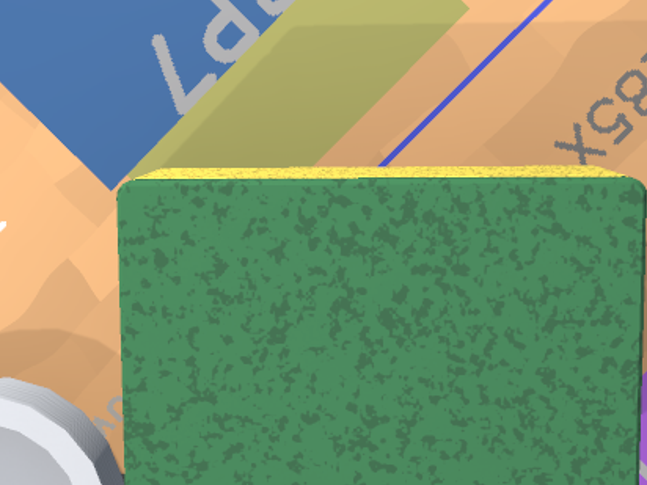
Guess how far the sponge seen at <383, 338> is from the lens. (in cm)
about 23.0 centimetres

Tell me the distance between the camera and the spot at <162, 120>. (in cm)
about 26.6 centimetres

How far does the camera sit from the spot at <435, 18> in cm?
about 26.1 centimetres

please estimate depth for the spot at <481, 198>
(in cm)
about 22.6 centimetres

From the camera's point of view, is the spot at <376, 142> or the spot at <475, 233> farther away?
the spot at <376, 142>

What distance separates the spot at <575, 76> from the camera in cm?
about 26.1 centimetres

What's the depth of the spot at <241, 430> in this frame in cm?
about 23.4 centimetres

